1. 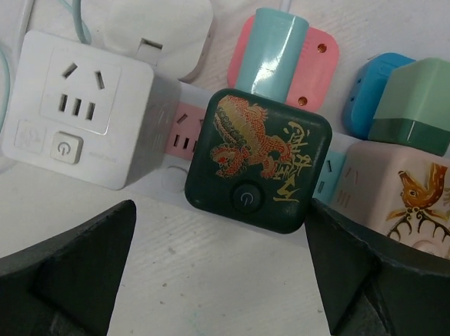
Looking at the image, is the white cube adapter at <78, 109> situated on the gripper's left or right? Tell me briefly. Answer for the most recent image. Easy: left.
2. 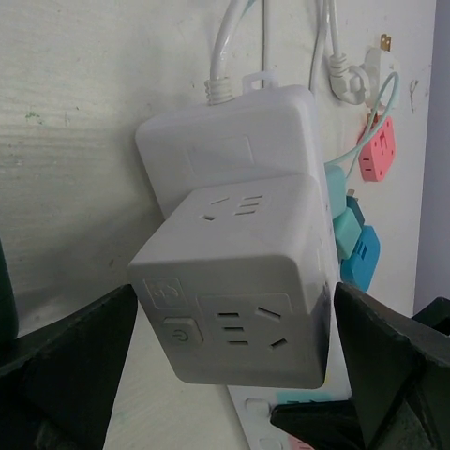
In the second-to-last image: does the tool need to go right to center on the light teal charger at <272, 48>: yes
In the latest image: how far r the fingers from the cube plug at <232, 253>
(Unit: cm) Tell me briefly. About 4.5 cm.
